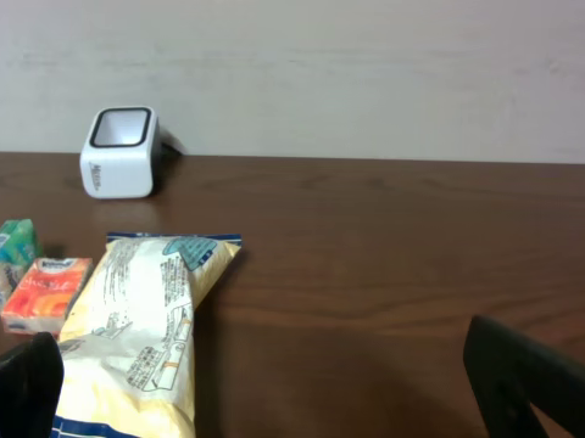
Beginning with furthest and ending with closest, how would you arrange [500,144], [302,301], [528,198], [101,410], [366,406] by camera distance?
1. [500,144]
2. [528,198]
3. [302,301]
4. [366,406]
5. [101,410]

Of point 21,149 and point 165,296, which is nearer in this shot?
point 165,296

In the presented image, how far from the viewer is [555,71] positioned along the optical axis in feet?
1.81

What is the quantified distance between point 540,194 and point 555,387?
53.6 cm

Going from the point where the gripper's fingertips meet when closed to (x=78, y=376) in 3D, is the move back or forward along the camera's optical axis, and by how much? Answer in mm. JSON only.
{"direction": "forward", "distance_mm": 113}

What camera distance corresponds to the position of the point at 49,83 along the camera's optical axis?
55.8cm

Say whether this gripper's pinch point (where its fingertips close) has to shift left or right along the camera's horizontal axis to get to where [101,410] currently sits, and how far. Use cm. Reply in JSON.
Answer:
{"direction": "left", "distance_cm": 9.1}

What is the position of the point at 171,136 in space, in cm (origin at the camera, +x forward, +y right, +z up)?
(60.2, -19.0, 12.8)

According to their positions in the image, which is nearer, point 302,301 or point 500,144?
point 302,301

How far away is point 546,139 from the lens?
23.60 inches

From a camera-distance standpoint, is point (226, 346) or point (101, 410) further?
point (226, 346)

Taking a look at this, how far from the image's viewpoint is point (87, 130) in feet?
1.96

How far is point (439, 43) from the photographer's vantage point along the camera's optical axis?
531 millimetres

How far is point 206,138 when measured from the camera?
0.60 metres

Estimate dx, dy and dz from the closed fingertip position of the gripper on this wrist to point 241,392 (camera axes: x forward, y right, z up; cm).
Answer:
(17.4, -2.5, -8.5)

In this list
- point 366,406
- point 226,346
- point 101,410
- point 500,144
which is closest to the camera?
point 101,410

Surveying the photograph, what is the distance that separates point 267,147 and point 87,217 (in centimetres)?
28.1

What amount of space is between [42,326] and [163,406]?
15.1 centimetres

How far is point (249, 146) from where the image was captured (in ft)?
2.00

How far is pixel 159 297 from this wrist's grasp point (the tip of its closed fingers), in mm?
195

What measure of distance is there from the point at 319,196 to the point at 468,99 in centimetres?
25.6

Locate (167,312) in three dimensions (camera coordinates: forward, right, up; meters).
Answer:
(0.258, -0.084, -0.063)

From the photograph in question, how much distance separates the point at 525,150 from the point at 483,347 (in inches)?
24.11

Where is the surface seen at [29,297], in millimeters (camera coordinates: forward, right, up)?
(293, -208, -63)

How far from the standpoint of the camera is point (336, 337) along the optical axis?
31.4 centimetres

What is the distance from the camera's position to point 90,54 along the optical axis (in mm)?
537

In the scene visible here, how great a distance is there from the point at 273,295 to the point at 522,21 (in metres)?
0.47
